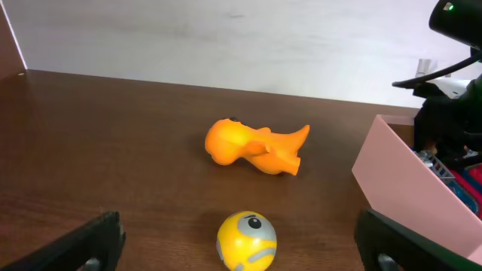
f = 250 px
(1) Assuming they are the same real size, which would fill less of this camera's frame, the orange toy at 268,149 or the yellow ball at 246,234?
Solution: the orange toy
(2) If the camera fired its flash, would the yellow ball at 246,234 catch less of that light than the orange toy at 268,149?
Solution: no
